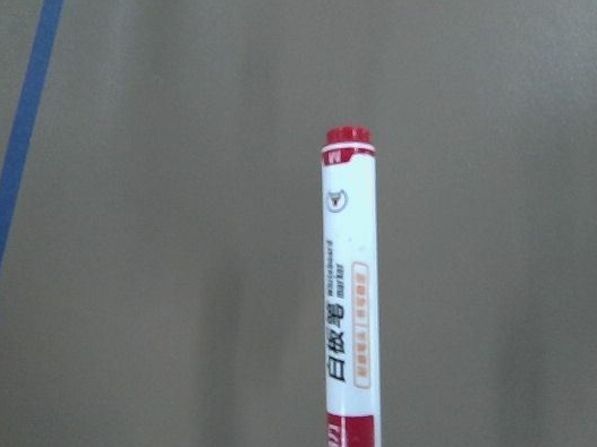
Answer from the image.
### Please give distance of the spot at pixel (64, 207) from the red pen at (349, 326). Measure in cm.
17.3 cm or so.

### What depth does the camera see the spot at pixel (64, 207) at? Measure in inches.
9.8 in or so.

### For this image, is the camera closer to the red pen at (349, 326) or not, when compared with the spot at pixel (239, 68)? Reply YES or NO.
YES.

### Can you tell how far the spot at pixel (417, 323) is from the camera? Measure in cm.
It's about 23.5 cm away.

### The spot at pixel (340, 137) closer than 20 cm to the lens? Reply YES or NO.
YES.

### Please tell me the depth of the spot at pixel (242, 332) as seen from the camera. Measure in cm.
Approximately 23.7 cm.

